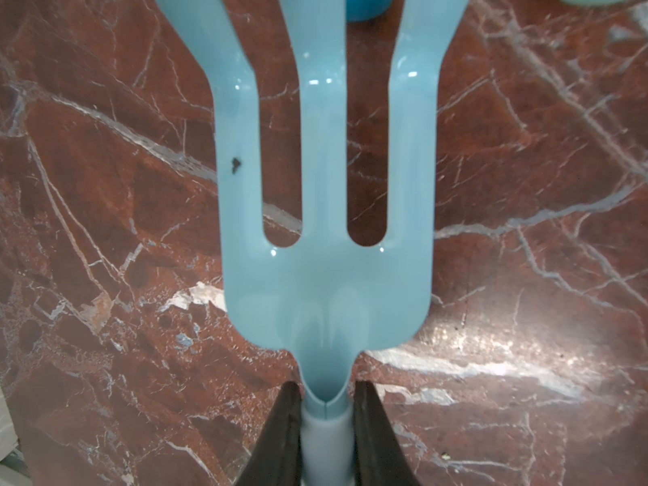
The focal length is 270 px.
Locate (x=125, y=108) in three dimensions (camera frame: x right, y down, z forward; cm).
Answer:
(-9.3, -5.9, 12.9)

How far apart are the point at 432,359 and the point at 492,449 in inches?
1.83

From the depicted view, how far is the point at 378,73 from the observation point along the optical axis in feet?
0.310

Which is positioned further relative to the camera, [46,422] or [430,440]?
[46,422]

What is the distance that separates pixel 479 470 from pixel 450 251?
0.098 metres

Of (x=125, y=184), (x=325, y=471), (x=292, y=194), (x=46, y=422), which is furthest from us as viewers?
(x=46, y=422)

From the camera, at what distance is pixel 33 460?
253 millimetres

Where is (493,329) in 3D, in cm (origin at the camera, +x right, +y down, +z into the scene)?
(6.6, 3.2, 10.5)

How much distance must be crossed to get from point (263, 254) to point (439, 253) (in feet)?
0.216

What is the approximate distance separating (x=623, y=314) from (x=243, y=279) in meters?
0.128

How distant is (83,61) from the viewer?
5.09 inches

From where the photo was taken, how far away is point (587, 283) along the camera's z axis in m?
0.092

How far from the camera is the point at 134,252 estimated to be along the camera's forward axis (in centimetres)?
15.1

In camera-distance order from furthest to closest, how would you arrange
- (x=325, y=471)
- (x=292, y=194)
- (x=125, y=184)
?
(x=125, y=184) > (x=292, y=194) > (x=325, y=471)

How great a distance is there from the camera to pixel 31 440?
24.5 cm

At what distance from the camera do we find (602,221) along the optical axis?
0.086 meters

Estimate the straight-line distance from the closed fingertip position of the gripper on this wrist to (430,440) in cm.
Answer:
6.6

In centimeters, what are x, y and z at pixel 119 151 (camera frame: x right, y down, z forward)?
(-10.1, -4.2, 13.6)

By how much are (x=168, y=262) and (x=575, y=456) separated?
0.655ft

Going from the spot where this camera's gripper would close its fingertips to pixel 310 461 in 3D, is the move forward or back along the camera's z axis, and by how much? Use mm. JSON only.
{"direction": "back", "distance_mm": 22}

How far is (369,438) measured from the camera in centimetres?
6.8

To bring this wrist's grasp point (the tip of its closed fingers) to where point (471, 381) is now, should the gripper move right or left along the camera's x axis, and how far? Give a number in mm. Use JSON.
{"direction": "right", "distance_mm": 60}

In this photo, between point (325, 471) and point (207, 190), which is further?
point (207, 190)

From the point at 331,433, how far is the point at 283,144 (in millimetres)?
95

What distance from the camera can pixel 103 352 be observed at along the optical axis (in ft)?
0.596

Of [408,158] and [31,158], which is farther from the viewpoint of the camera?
[31,158]

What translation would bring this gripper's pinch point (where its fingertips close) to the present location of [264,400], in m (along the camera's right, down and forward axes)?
(-0.034, 0.031, 0.054)
